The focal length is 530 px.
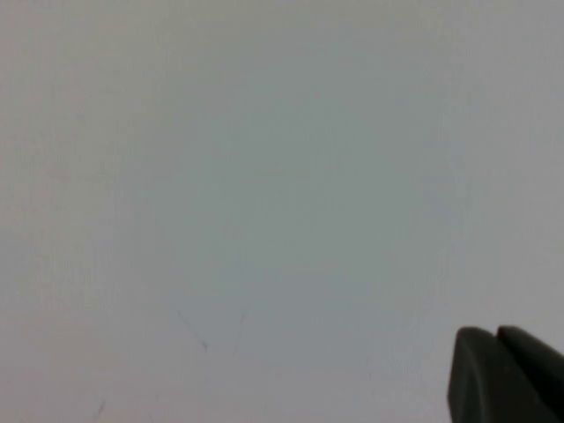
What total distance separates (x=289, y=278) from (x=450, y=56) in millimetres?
158

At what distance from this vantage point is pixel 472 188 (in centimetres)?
31.1

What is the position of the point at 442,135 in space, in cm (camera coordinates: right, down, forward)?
(9.7, -4.8, 30.9)

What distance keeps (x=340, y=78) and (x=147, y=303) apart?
178 mm

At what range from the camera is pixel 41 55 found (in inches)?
12.48

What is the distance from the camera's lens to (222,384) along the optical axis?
330 millimetres

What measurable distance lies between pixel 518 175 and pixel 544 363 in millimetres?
240

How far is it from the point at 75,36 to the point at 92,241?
0.398ft

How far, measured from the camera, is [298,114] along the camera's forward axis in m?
0.311

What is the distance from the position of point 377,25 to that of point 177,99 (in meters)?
0.123

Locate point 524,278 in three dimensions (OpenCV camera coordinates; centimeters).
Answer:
(14.7, 3.6, 31.5)

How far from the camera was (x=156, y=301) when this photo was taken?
1.074 feet

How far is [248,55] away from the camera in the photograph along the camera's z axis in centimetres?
31.0

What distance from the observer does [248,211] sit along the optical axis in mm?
318

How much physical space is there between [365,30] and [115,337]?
237mm

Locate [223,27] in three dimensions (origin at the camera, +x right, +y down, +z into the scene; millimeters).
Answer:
(-30, -110, 310)

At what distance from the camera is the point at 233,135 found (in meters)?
0.315

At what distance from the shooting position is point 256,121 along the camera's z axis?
0.313 meters
